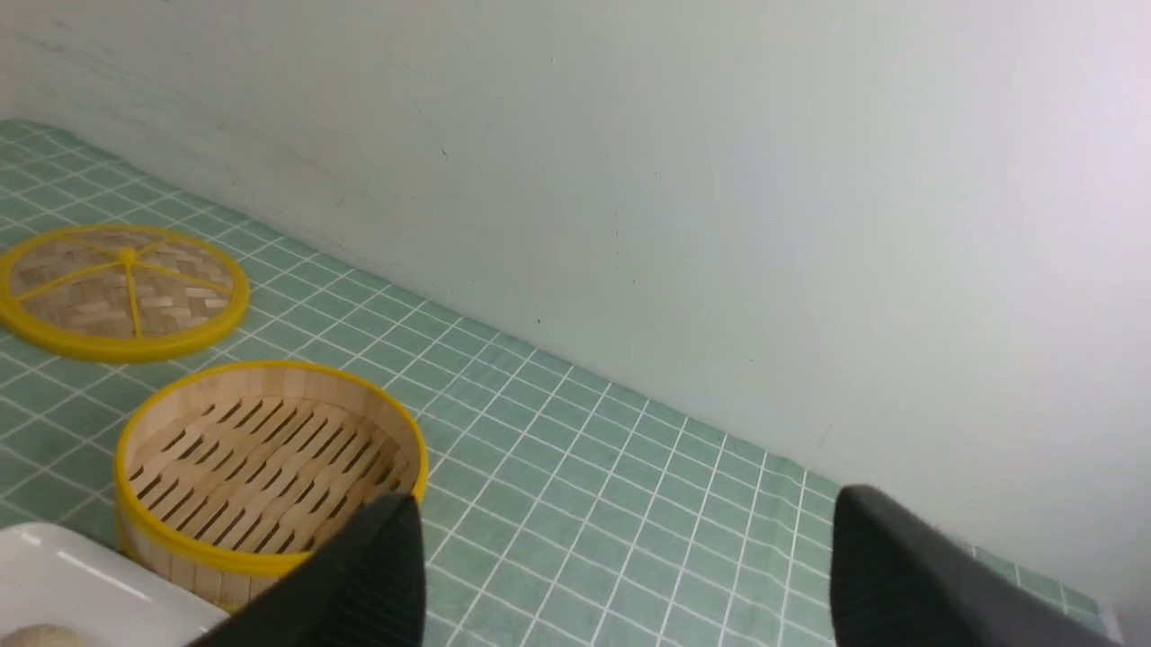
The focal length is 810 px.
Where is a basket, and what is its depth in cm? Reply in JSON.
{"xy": [270, 443], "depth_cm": 69.5}
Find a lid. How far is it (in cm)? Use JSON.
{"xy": [121, 293], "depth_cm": 80.4}
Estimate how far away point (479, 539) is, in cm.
70.5
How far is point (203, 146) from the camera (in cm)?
100.9
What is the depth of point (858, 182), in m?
0.720
